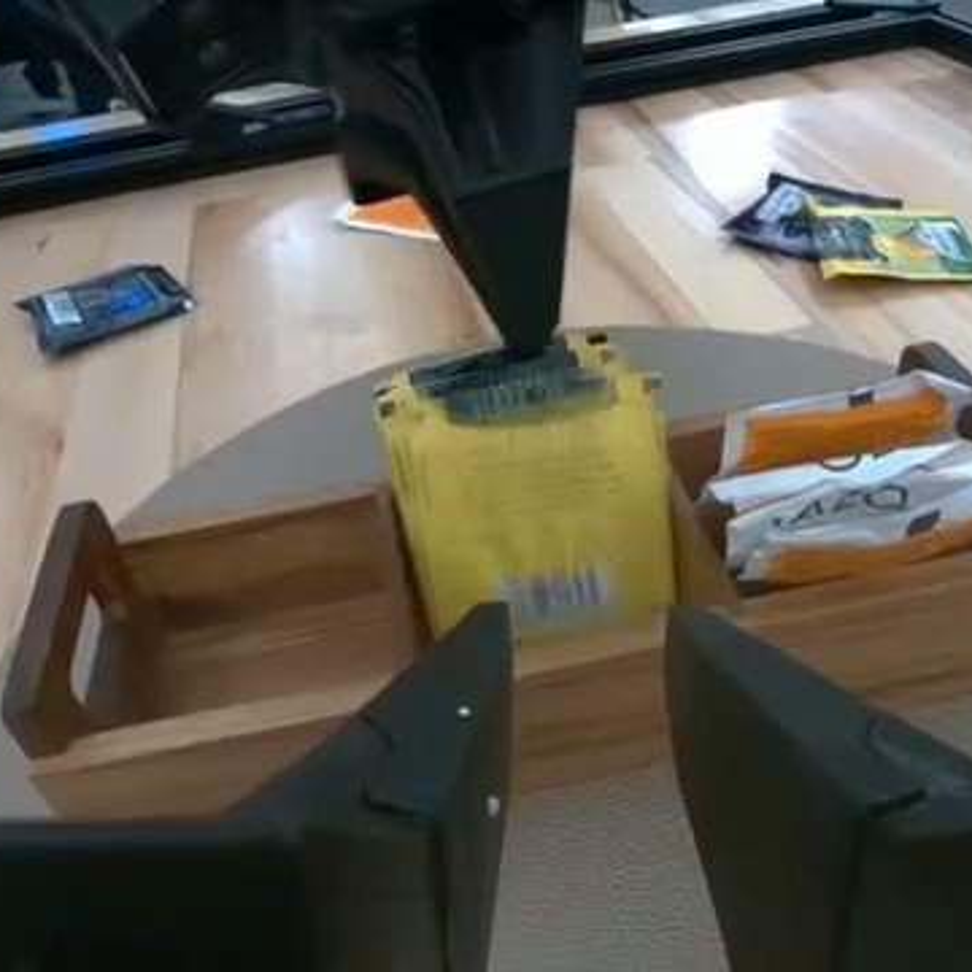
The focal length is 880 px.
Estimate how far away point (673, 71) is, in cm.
60.9
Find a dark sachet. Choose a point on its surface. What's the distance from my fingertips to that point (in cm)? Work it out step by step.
Where the fingertips would meet: pixel (598, 640), depth ~ 10.9 cm
Dark sachet: pixel (128, 298), depth ~ 44.2 cm
Ahead = object depth - fingertip depth = 44.2 - 10.9 = 33.3 cm
Right of the fingertips ~ -20.6 cm
Down from the fingertips ~ -11.6 cm
Total distance = sqrt(ahead**2 + right**2 + down**2) = sqrt(33.3**2 + (-20.6)**2 + (-11.6)**2) = 40.8 cm
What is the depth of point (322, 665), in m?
0.256
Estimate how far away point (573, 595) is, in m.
0.232
